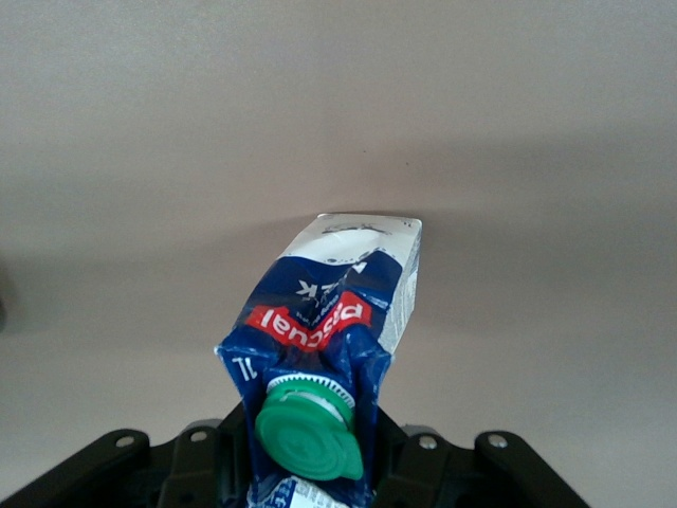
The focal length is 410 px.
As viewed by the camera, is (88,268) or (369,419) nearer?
(369,419)

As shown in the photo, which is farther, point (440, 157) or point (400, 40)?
point (440, 157)

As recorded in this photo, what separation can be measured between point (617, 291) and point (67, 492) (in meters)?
0.370

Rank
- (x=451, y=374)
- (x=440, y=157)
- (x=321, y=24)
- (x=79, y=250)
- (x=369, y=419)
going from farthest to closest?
(x=451, y=374) > (x=79, y=250) > (x=440, y=157) > (x=321, y=24) > (x=369, y=419)

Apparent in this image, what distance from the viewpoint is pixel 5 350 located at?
36.1 centimetres

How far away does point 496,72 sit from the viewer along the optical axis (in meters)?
0.266

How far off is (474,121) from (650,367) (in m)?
0.273

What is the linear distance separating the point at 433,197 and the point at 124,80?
8.94 inches

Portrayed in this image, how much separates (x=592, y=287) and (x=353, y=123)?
0.756 feet

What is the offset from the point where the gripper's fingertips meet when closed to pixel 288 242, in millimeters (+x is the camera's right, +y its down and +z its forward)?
(-30, -70, 153)

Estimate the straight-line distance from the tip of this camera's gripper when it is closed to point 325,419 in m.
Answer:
0.060

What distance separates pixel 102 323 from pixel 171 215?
0.123 m

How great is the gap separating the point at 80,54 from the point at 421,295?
295mm

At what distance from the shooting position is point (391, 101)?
27.4cm

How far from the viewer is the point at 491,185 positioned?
11.63 inches

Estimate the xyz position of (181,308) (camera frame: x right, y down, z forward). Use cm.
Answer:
(-13.3, 4.4, 34.1)

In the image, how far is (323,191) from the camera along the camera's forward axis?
0.299 meters

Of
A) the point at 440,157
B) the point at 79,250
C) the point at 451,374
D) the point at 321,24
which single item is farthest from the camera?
the point at 451,374

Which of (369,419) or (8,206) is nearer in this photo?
(369,419)

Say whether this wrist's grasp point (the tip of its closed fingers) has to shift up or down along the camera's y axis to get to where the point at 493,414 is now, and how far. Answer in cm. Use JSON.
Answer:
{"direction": "down", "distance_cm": 8.8}

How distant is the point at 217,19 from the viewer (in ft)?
0.843

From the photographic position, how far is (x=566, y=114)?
27.5 centimetres

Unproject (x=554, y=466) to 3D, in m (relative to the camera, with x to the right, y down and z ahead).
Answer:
(0.214, 0.211, 0.406)

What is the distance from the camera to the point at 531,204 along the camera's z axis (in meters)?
0.300

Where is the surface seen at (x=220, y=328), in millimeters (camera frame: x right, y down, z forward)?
(-103, 62, 348)

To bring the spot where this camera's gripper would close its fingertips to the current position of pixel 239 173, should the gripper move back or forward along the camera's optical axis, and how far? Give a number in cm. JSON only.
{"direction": "forward", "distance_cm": 13.1}

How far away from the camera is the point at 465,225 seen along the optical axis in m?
0.308
